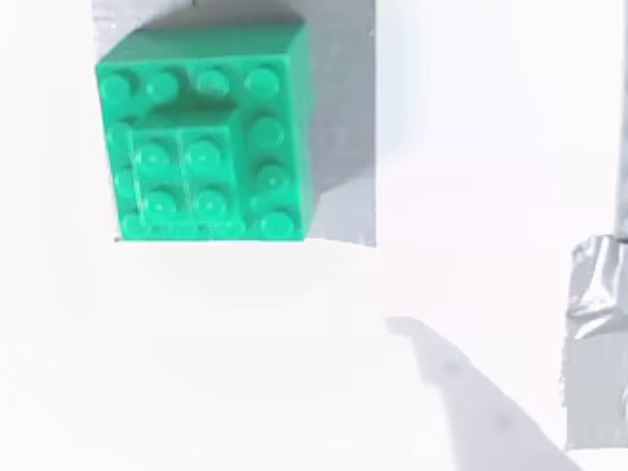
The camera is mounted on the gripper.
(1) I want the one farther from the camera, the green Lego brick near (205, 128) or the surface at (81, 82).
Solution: The surface at (81, 82).
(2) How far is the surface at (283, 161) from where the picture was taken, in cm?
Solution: Approximately 16.6 centimeters.
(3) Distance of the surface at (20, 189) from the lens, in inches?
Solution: Approximately 7.8 inches.
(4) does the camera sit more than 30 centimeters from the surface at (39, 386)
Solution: No.
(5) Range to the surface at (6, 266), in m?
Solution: Approximately 0.206 meters.
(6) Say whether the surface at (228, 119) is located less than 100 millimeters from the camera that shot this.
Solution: No.
